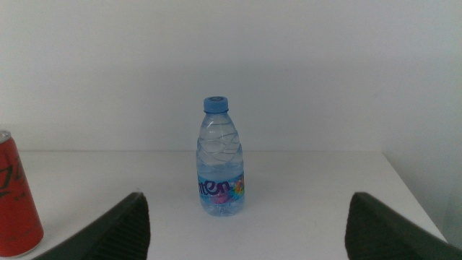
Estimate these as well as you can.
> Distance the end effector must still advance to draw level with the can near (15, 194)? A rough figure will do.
9 in
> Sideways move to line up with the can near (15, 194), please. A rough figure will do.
10 in left
